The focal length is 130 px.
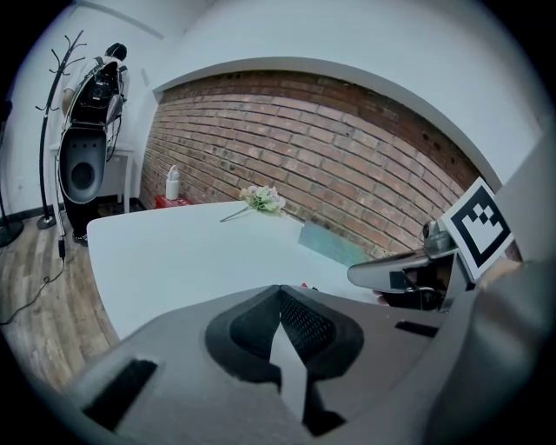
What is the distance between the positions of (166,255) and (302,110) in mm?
717

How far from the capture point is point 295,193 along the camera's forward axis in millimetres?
578

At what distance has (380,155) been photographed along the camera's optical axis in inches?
16.95

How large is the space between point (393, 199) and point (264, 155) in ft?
2.016

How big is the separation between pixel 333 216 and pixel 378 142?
38.5 cm

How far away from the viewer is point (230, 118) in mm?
618

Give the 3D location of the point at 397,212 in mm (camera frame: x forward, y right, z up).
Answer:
(444, 509, 40)

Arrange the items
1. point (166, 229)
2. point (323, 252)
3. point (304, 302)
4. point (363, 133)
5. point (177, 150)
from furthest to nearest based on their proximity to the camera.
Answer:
1. point (177, 150)
2. point (363, 133)
3. point (323, 252)
4. point (166, 229)
5. point (304, 302)

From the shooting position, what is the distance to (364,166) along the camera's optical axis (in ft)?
1.516

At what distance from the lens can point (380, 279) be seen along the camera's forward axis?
11.2 centimetres

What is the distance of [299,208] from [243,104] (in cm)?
66.4

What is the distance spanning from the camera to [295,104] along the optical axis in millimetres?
499

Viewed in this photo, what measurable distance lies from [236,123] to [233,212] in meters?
0.576

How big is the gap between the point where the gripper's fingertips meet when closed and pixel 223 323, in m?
0.070

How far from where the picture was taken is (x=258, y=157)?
606 mm

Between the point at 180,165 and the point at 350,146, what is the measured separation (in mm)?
1103

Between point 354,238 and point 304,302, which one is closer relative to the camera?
point 304,302

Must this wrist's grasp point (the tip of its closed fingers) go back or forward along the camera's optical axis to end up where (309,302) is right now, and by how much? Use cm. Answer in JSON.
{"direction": "back", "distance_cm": 3.3}

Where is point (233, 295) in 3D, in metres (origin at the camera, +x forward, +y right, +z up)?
(0.084, -0.032, -0.053)

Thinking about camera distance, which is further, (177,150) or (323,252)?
(177,150)

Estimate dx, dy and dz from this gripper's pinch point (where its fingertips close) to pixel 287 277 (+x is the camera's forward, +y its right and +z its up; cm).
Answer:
(10.8, 0.8, -4.4)

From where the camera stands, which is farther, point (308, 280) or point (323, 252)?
point (323, 252)

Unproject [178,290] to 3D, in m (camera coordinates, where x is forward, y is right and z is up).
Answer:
(0.117, -0.112, -0.078)

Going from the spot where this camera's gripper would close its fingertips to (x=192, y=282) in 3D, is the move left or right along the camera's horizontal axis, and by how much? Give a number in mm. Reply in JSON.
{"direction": "left", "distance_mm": 112}

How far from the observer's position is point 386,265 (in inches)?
4.39

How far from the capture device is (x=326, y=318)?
5.8 centimetres

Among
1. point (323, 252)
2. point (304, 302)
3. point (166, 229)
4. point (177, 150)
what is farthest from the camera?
point (177, 150)
